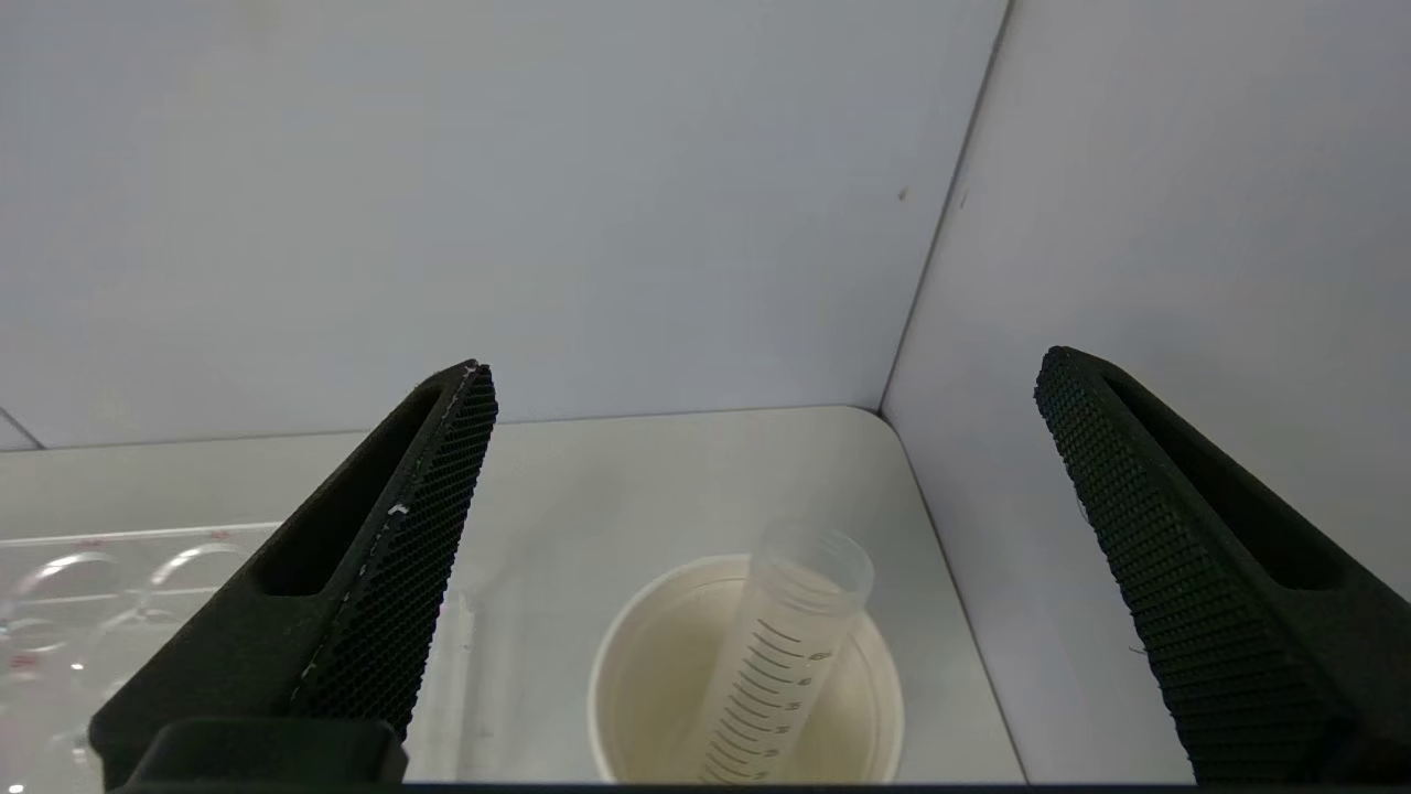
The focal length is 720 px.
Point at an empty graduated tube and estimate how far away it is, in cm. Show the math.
Location: (788, 652)
Endpoints: (724, 641), (828, 676)
Apparent size = √((828 - 724)² + (676 - 641)²) = 110 px
Real size ≈ 2.9 cm
Distance from the camera = focal length · real size / apparent size = 720 · 2.9 / 110 = 19.0 cm
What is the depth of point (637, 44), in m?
0.226
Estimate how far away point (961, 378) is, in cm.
29.0
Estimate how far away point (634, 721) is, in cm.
18.0
